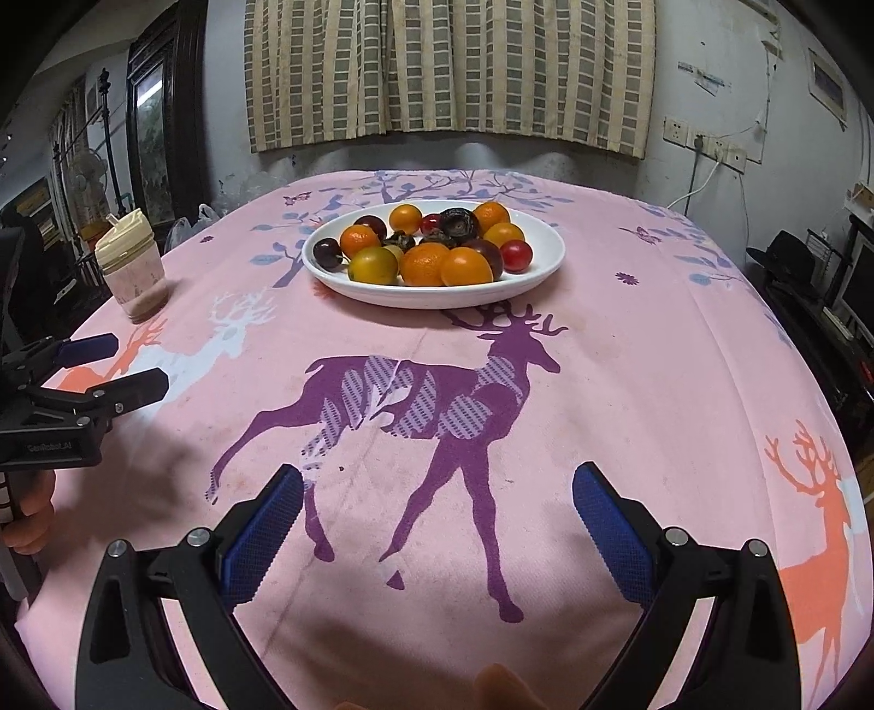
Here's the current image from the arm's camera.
Look at the pink cloth near 672,380: is the small orange fruit near 465,267 to its left or its right in the photo? -> Left.
Is the pink cloth near 672,380 to the left or right of the dark fruit near 492,255 in the image? -> Right.
Depth from the camera, the pink cloth near 672,380 as reference: is the white plate near 547,247 farther or closer? -> Farther.
